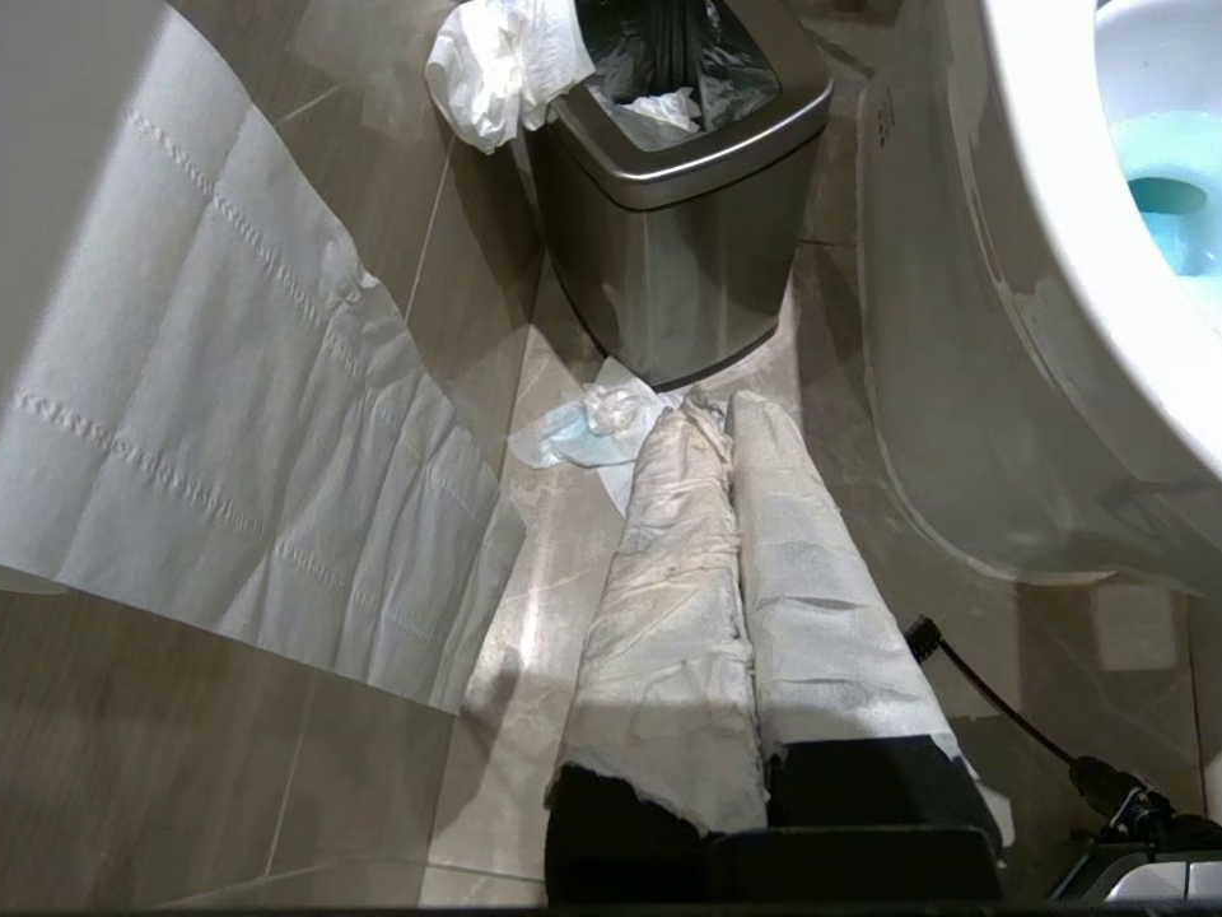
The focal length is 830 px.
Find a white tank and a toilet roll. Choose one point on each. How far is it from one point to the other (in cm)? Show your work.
White tank: at (1164, 405), depth ≈ 33.0 cm
Toilet roll: at (145, 424), depth ≈ 15.1 cm
Offset across the image ≈ 30.2 cm
Depth offset = 33.0 − 15.1 = 17.9 cm
Distance = √(offset across the image² + depth offset²) = √(30.2² + 17.9²) = 35.1 cm
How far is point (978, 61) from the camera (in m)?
0.416
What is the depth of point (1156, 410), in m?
0.332
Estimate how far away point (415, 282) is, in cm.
53.3
